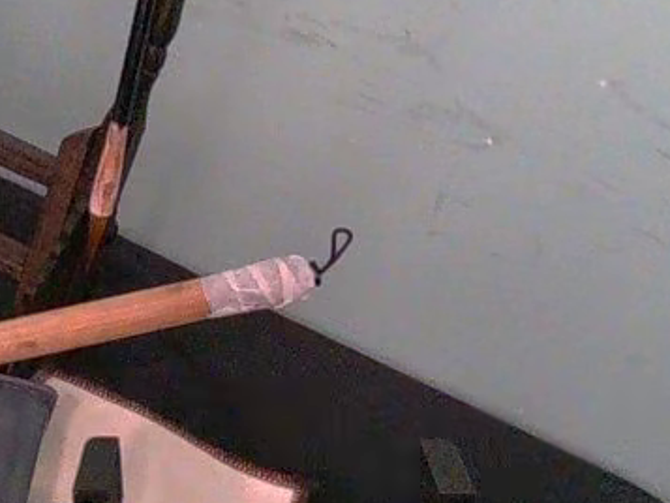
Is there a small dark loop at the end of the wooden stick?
Yes, a thin dark loop sticks out from its end.
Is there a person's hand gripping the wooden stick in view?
No, there is no hand on the stick in view.
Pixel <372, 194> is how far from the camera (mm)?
443 millimetres
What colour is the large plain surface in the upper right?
Grey
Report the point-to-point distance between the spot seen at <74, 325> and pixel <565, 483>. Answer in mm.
327 millimetres
